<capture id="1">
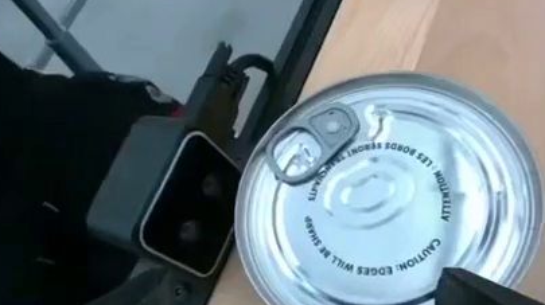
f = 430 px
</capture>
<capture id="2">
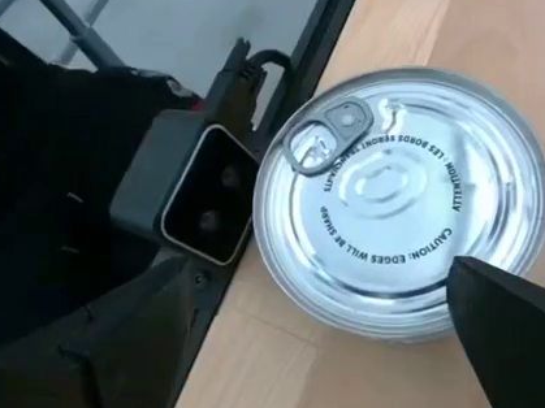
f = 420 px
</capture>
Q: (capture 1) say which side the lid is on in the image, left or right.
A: right
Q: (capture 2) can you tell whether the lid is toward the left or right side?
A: right
